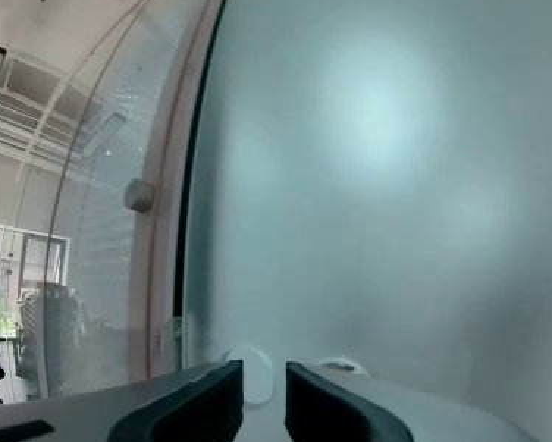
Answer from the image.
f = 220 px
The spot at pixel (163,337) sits 151 mm from the camera.
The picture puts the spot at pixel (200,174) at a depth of 225 mm.
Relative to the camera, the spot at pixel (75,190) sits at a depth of 343 mm.
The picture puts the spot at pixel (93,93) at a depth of 466 mm.
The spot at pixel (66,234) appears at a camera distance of 318 mm.
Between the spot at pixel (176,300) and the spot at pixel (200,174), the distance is 130 mm.
